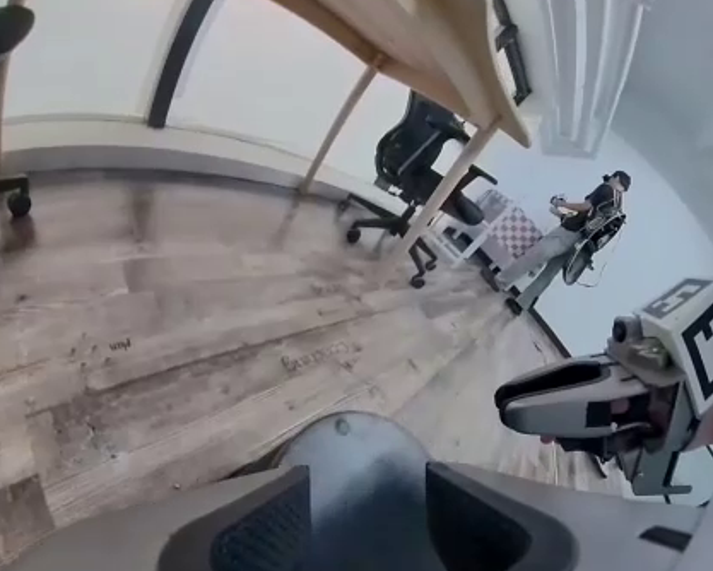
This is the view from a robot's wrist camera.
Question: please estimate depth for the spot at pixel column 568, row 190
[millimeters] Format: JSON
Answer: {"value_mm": 2592}

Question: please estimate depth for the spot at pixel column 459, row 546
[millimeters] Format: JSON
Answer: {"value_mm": 52}

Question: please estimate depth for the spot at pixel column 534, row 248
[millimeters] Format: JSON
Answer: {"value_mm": 2329}

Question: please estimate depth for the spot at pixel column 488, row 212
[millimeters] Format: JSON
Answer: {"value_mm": 2670}

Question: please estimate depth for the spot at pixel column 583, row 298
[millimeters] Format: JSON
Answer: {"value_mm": 2537}

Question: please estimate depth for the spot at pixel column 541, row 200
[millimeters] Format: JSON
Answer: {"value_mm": 2781}

